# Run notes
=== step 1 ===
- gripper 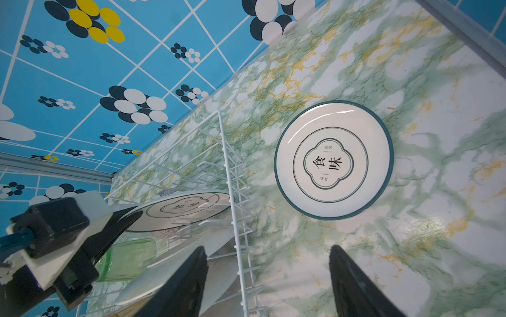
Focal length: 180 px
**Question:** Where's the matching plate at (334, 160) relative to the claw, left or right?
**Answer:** Compared with the jaws, the matching plate at (334, 160) is off to the right.

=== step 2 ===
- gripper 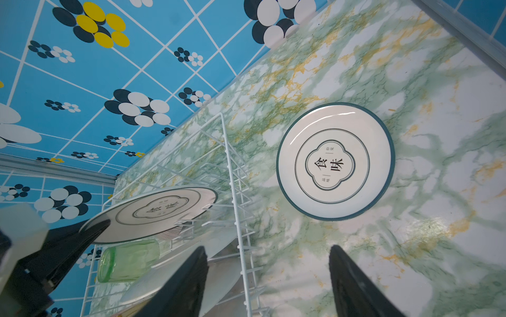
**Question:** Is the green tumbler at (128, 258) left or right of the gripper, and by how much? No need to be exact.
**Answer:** The lateral shift required before the jaws line up with the green tumbler at (128, 258) is 0.30 meters to the left.

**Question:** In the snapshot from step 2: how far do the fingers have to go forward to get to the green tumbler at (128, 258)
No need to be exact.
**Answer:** In the gripper's forward direction, the gap from the tips to the green tumbler at (128, 258) measures 0.19 meters.

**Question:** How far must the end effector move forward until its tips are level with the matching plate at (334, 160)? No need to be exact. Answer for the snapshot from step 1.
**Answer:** The matching plate at (334, 160) lies ahead of the gripper tips, along the gripper axis, by 0.18 meters.

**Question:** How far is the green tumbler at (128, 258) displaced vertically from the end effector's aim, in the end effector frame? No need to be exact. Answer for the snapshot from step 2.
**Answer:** In the gripper's frame, the green tumbler at (128, 258) sits relative to its pointing line, up or down, at 0.28 meters down.

